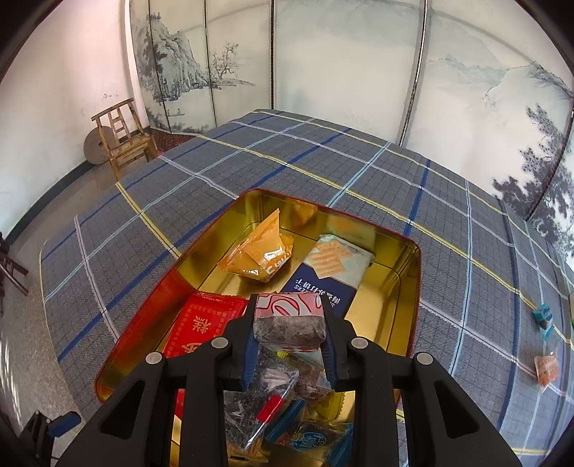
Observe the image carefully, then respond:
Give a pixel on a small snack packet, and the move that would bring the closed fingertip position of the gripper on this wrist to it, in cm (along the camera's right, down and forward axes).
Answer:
(289, 318), offset (-0.1, -0.2, -3.3)

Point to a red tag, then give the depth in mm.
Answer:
(271, 408), 96 mm

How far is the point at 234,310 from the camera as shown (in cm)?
15.7

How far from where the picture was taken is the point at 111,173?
1.69 m

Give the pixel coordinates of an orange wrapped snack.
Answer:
(260, 257)

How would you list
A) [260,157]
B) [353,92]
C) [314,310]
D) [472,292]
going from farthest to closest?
[353,92], [260,157], [472,292], [314,310]

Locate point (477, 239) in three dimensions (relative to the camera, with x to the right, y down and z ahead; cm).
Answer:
(30.0, -0.6, 25.4)

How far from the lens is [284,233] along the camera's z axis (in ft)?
0.79

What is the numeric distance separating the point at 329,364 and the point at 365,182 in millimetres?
307

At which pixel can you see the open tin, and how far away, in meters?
[413,295], 0.151 meters

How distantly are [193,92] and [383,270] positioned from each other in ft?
4.54

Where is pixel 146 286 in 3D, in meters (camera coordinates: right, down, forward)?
(-0.150, 0.046, 0.196)

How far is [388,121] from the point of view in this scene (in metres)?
0.55

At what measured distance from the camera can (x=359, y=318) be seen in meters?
0.18

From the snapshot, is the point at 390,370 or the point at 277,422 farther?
the point at 277,422

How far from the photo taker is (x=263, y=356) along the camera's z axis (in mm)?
118

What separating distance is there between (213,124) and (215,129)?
81.2 centimetres

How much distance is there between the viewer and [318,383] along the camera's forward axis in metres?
0.13

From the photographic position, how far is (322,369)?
0.431 ft

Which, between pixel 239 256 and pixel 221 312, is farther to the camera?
pixel 239 256

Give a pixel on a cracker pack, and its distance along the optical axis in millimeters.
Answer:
(330,271), 192 millimeters

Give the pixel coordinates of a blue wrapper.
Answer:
[309, 440]

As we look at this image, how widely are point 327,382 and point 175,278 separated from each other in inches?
5.44
